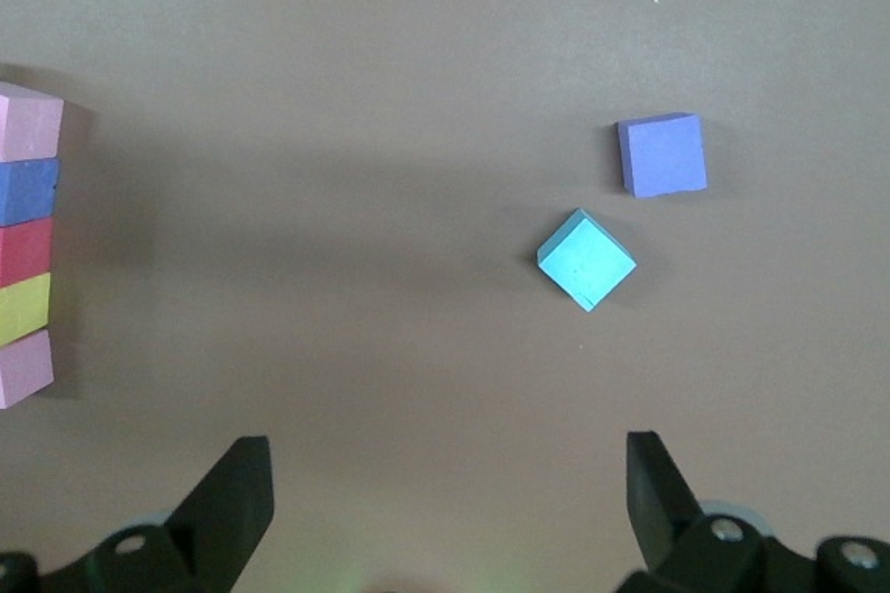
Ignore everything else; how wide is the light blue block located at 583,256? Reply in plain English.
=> It's about 68 millimeters across.
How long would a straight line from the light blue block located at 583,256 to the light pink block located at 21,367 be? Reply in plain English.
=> About 560 millimeters, straight-line.
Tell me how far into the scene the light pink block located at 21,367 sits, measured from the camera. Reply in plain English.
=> About 592 millimeters.
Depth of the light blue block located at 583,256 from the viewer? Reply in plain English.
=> It's about 517 millimeters away.
